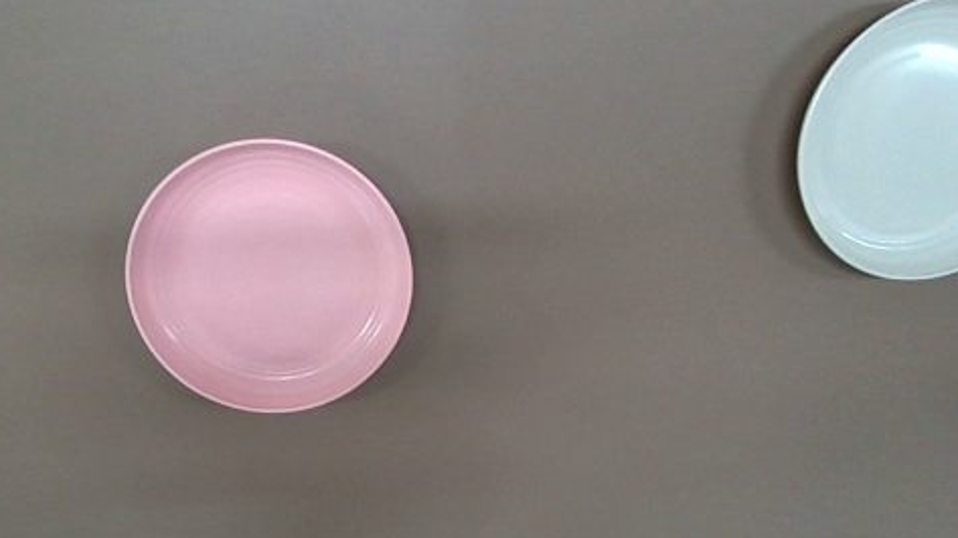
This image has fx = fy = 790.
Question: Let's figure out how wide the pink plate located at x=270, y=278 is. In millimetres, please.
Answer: Around 200 millimetres, I'd say.

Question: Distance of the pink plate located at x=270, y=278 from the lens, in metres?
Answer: 0.569 metres or so.

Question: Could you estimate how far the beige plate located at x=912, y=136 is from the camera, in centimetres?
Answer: Estimated at 55.2 centimetres.

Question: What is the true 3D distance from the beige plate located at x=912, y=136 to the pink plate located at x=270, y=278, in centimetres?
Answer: About 46.8 centimetres.

